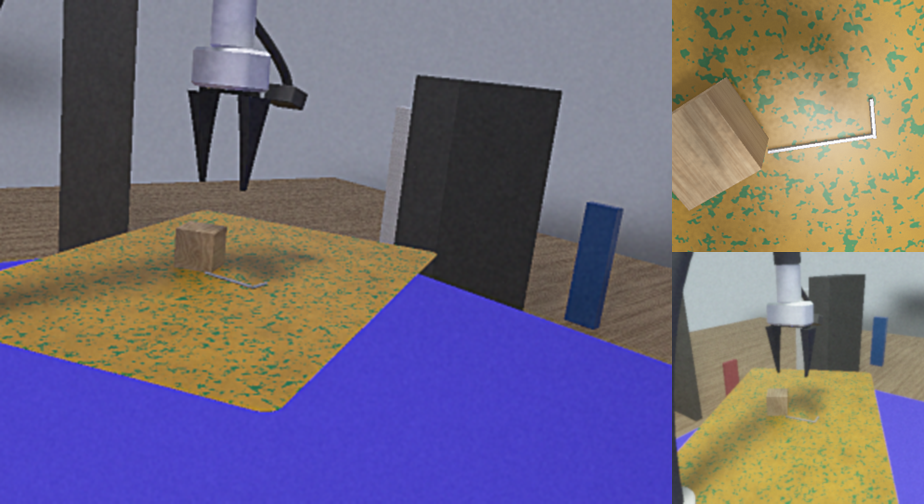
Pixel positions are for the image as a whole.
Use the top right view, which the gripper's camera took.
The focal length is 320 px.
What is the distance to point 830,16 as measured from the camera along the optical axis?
211 millimetres

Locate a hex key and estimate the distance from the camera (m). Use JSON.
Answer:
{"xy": [834, 140], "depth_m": 0.234}

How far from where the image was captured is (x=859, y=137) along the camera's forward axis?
0.233 meters

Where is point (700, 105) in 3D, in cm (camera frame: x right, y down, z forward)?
(-5.3, -1.1, 17.4)

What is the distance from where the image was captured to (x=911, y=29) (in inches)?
8.39

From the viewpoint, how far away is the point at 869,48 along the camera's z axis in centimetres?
21.7

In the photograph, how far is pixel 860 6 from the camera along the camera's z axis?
0.209m

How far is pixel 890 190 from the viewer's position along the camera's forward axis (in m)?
0.250

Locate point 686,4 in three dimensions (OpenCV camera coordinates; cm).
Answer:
(-7.2, -7.8, 20.8)

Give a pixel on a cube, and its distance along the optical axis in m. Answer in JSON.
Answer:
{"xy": [705, 145], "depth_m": 0.181}

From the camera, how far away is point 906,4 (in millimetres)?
208

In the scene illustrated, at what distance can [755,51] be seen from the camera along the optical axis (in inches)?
8.56
